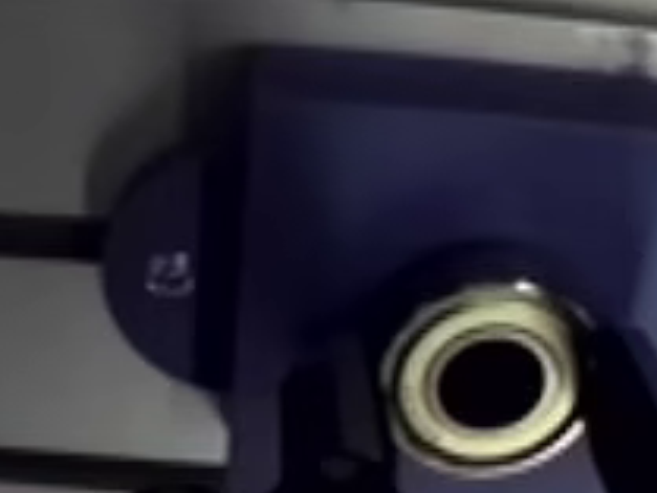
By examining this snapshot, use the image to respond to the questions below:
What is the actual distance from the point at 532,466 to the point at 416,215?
0.050 meters

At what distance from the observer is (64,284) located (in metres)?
0.206

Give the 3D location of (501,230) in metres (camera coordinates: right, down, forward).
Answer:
(0.025, -0.002, 0.175)

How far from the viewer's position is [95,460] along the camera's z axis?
0.753ft

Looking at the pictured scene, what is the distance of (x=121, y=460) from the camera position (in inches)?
9.04

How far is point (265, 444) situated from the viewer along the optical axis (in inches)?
7.48

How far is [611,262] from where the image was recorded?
0.178 m

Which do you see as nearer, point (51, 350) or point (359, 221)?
point (359, 221)

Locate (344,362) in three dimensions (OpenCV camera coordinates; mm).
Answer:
(2, 16, 166)

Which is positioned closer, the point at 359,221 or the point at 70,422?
the point at 359,221

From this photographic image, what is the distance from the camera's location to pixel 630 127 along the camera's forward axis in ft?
0.558

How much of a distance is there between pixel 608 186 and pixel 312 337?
0.162ft

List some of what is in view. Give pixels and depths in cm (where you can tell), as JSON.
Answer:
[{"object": "metal ring bearing", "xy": [498, 384]}, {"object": "dark blue housing", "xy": [319, 193], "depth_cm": 17.2}]

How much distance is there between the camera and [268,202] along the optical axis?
0.172 meters

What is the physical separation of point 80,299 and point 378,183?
2.54 inches

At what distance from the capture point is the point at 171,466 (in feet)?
0.751

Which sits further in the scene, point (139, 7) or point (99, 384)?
point (99, 384)

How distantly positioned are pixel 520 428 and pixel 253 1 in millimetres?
77
